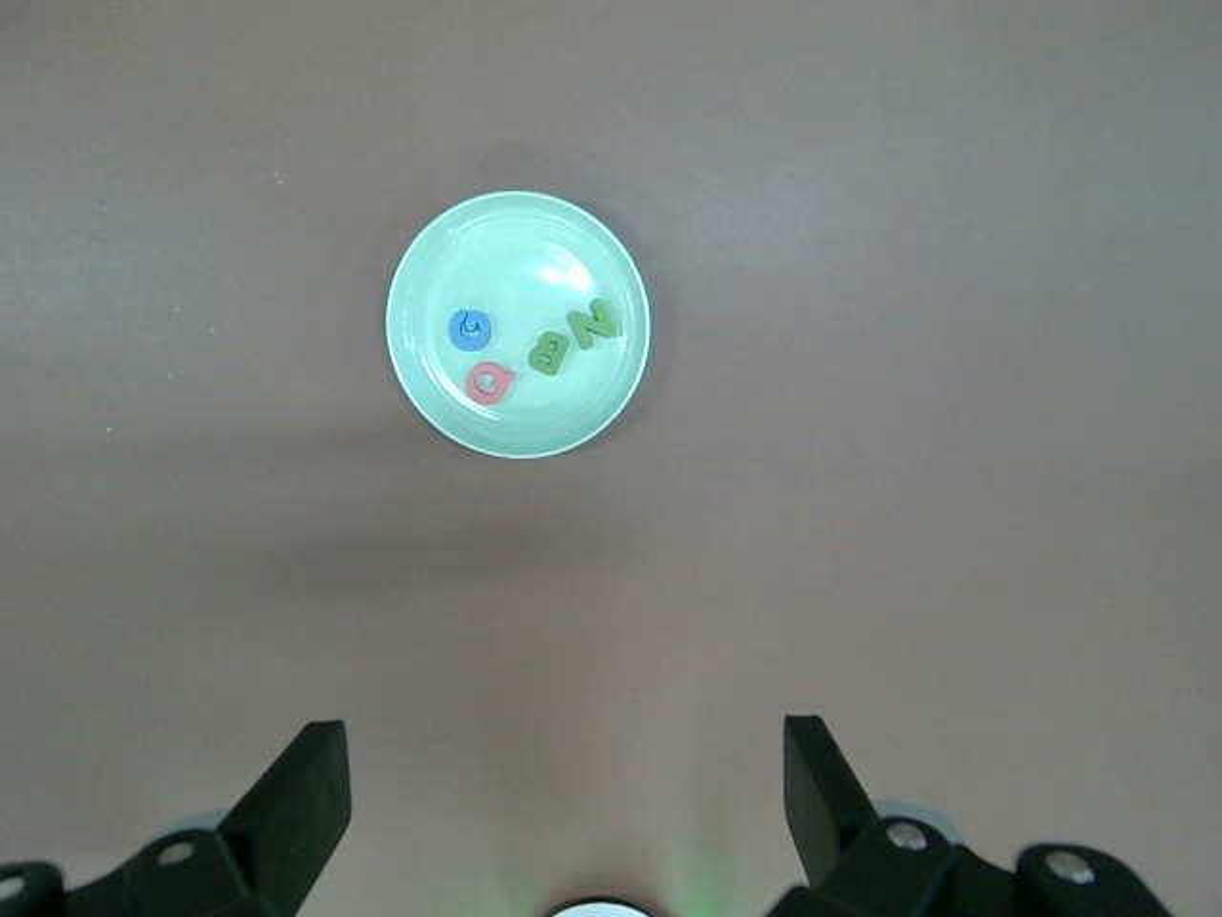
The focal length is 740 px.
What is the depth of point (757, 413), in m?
0.596
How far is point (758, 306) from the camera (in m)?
0.579
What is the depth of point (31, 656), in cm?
63.3
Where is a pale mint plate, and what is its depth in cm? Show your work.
Pixel: (520, 304)
Endpoints: (519, 191), (519, 457)
Span in pixels = 457 − 191 = 266 px
Real span ≈ 19.8 cm
Depth = focal length × real span ÷ span in pixels = 740 × 19.8 ÷ 266 = 55.1 cm
